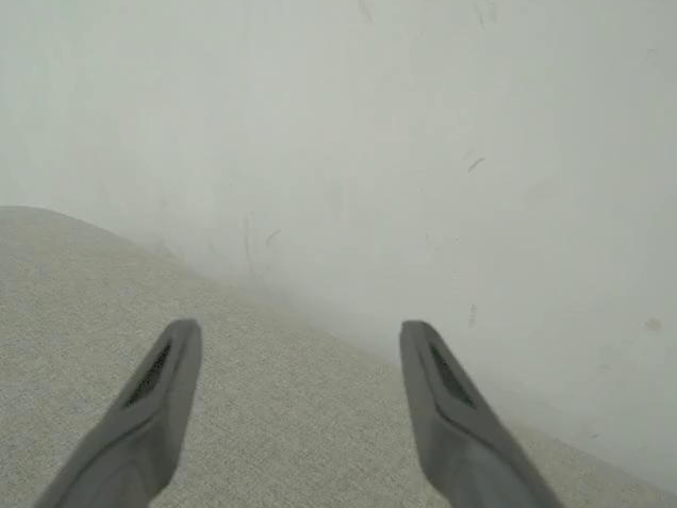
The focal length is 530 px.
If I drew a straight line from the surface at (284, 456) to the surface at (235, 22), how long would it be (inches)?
15.5 inches
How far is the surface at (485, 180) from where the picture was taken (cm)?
40.0 centimetres
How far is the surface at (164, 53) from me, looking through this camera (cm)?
55.0 centimetres
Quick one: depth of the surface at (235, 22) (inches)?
19.1 inches
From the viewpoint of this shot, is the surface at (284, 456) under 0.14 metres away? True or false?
false
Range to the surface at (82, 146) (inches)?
27.4 inches
